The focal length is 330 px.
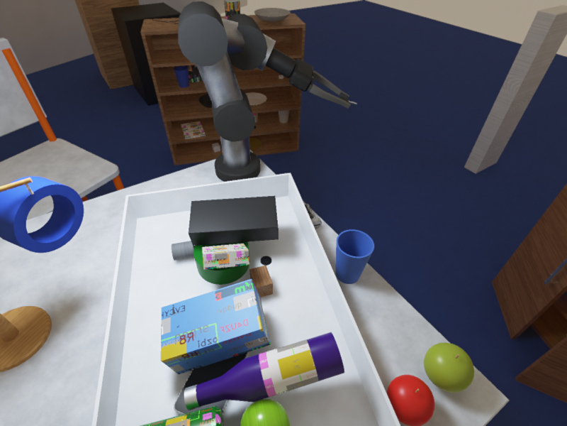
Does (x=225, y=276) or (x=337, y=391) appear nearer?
(x=337, y=391)

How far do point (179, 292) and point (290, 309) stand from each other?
228 mm

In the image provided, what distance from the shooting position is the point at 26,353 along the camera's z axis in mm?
568

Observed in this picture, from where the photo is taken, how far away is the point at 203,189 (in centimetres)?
81.8

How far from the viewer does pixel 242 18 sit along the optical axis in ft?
2.637

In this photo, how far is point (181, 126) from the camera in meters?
2.099

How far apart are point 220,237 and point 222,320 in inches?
7.78

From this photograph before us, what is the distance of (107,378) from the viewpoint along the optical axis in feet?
1.641

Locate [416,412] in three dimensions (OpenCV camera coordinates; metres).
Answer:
(0.190, 0.285, 0.475)

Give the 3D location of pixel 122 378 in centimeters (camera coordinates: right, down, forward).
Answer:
(-26.8, 27.5, 55.2)

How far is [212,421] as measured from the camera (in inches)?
17.39

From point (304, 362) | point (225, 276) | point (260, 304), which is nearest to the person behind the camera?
point (304, 362)

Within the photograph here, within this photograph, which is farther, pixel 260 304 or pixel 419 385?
pixel 260 304

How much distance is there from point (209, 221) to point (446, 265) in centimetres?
125.7

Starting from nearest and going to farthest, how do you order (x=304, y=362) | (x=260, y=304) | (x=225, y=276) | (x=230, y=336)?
(x=304, y=362), (x=230, y=336), (x=260, y=304), (x=225, y=276)

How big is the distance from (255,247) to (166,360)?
315 millimetres

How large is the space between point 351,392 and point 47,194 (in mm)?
562

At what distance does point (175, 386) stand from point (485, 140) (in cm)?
205.0

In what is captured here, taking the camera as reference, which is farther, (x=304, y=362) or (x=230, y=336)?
(x=230, y=336)

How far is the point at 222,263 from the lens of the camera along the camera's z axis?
1.976 ft

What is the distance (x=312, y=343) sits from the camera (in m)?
0.491

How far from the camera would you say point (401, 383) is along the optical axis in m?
0.501

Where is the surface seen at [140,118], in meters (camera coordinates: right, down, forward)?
(-1.073, -0.706, 2.492)
